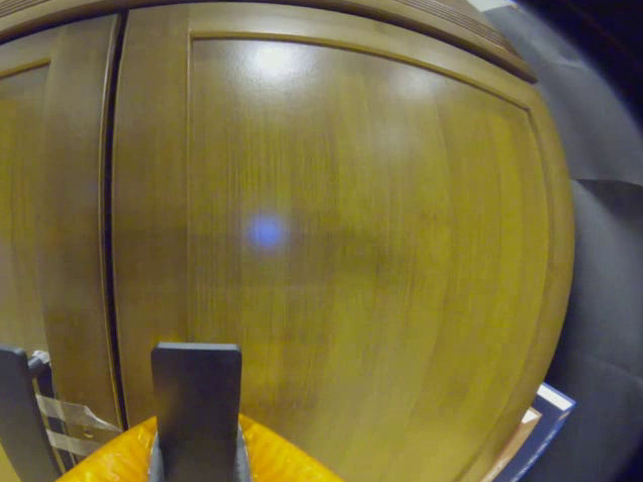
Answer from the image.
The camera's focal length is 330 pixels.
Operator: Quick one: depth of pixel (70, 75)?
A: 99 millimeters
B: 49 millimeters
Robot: A: 99 millimeters
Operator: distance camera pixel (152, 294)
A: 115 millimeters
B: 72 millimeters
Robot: A: 115 millimeters
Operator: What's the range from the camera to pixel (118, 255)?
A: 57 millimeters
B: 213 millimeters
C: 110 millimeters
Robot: C: 110 millimeters
